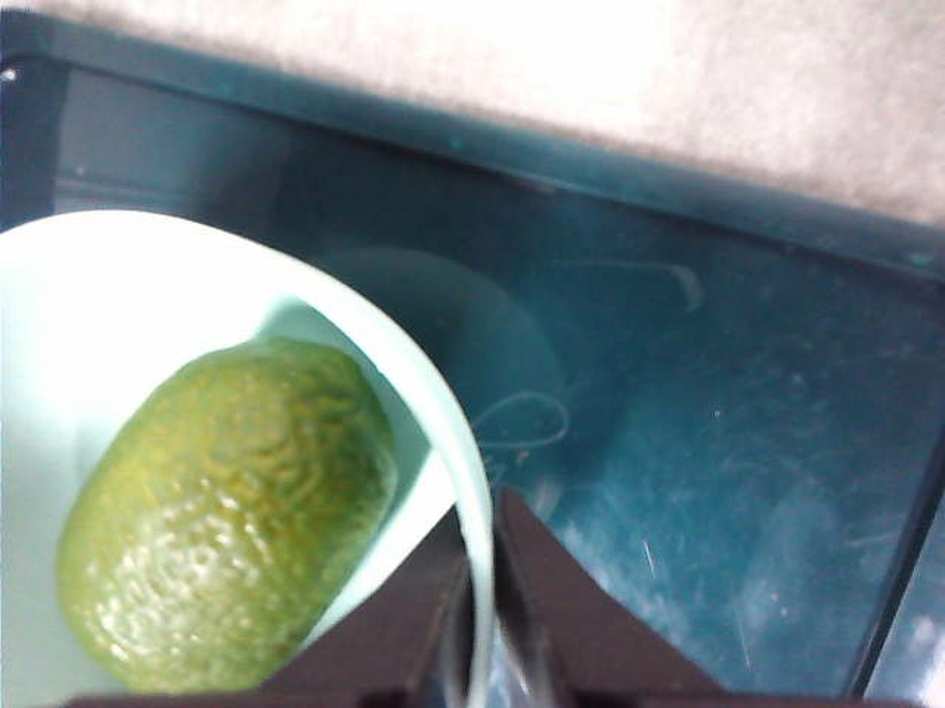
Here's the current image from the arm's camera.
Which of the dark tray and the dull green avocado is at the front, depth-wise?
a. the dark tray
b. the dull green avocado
b. the dull green avocado

